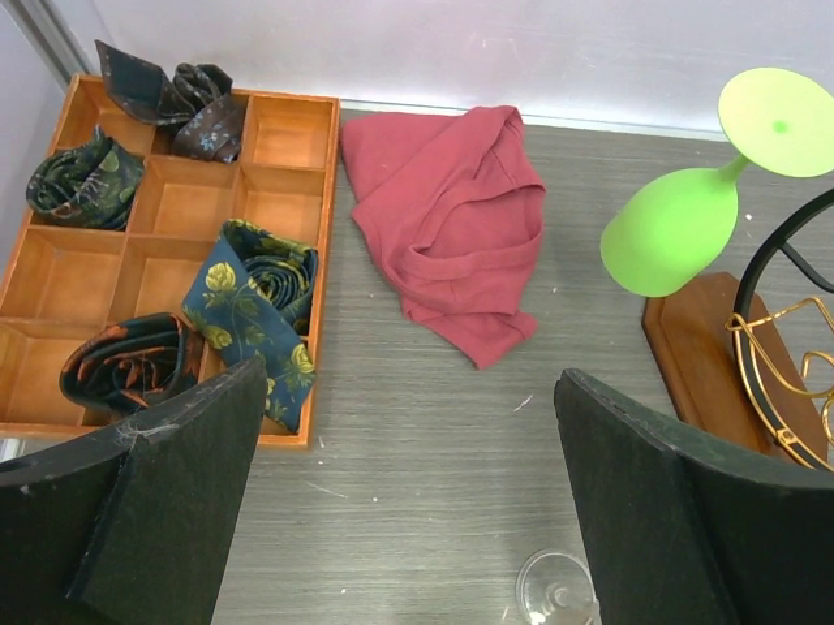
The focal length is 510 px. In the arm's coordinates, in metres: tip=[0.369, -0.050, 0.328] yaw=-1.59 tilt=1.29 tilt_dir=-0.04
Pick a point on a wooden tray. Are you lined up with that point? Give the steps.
Wooden tray: pixel (73, 280)
Spot straight below the gripper: (377, 476)
Gap right in the picture: about -0.287 m
Gap up in the picture: about 0.165 m
Picture right, in the arm's axes = (cos(yaw), sin(yaw)) = (cos(-1.59), sin(-1.59)) = (-0.019, -1.000)
Picture up, in the arm's axes = (-sin(yaw), cos(yaw)) = (1.000, -0.019)
Move = gap right * picture right + gap up * picture up = -0.287 * (-0.019, -1.000) + 0.165 * (1.000, -0.019) = (0.170, 0.284) m
Target = tip + move = (0.369, -0.050) + (0.170, 0.284) = (0.539, 0.234) m
Distance to move = sqrt(0.170^2 + 0.284^2) = 0.331 m
Lined up (within 0.02 m)? 0.331 >= 0.02, so no
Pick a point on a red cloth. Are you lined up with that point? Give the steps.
Red cloth: pixel (447, 188)
Spot straight below the gripper: (377, 476)
Gap right in the picture: about 0.058 m
Gap up in the picture: about 0.275 m
Picture right, in the arm's axes = (cos(yaw), sin(yaw)) = (cos(-1.59), sin(-1.59)) = (-0.019, -1.000)
Picture up, in the arm's axes = (-sin(yaw), cos(yaw)) = (1.000, -0.019)
Move = gap right * picture right + gap up * picture up = 0.058 * (-0.019, -1.000) + 0.275 * (1.000, -0.019) = (0.274, -0.063) m
Target = tip + move = (0.369, -0.050) + (0.274, -0.063) = (0.643, -0.113) m
Distance to move = sqrt(0.274^2 + (-0.063)^2) = 0.281 m
Lined up (within 0.02 m)? 0.281 >= 0.02, so no
